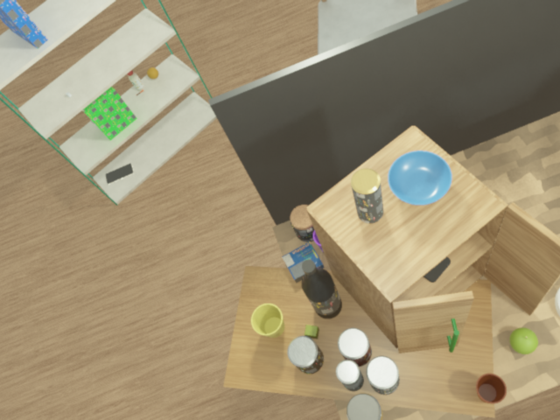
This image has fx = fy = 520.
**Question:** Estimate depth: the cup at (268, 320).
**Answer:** 1.41 meters from the camera.

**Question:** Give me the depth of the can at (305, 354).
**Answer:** Its depth is about 1.24 meters.

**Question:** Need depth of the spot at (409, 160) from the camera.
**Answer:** The spot at (409, 160) sits about 1.06 meters away.

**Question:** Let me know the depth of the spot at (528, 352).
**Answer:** It's roughly 1.20 meters from the lens.

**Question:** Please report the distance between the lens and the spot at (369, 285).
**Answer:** Maybe 1.03 meters.

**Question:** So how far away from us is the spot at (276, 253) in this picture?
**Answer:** The spot at (276, 253) sits about 2.40 meters away.

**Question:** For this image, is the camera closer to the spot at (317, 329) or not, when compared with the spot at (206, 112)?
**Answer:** Yep.

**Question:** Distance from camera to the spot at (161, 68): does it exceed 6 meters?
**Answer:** Nope.

